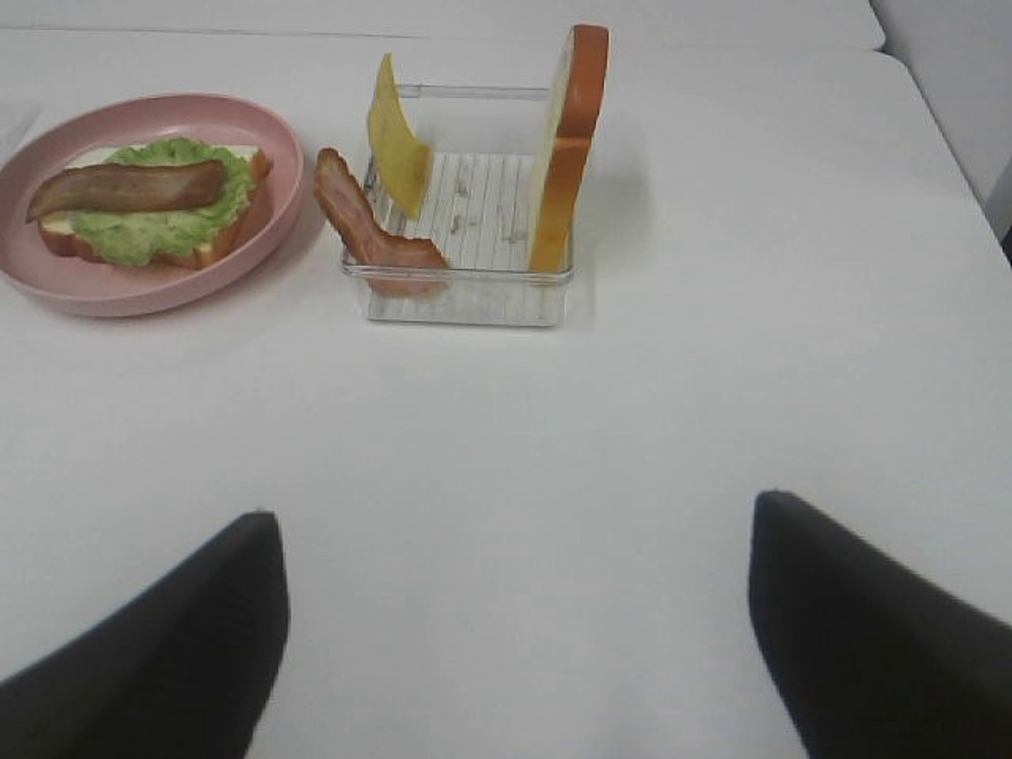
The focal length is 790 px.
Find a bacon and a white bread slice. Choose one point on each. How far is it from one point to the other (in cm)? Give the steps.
Bacon: pixel (117, 188), depth ≈ 51.3 cm
White bread slice: pixel (57, 233), depth ≈ 50.3 cm
Difference across the image ≈ 4.4 cm
Depth difference = 51.3 - 50.3 = 1.0 cm
Straight-line distance = √(difference across the image² + depth difference²) = √(4.4² + 1.0²) = 4.5 cm
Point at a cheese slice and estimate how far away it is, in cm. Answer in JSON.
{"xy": [402, 158], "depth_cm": 53.6}
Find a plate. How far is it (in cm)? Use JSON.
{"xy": [71, 285], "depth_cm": 49.6}
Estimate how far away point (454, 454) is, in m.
0.42
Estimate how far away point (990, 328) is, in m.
0.47
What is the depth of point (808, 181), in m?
0.56
